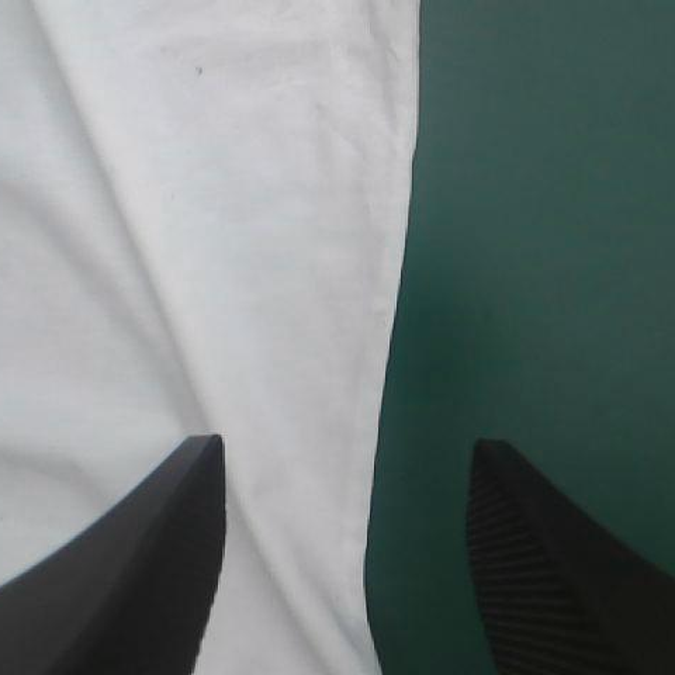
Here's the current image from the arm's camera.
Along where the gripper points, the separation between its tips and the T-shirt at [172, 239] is 0.15 metres.
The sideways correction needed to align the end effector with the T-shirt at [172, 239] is 0.07 metres to the left.
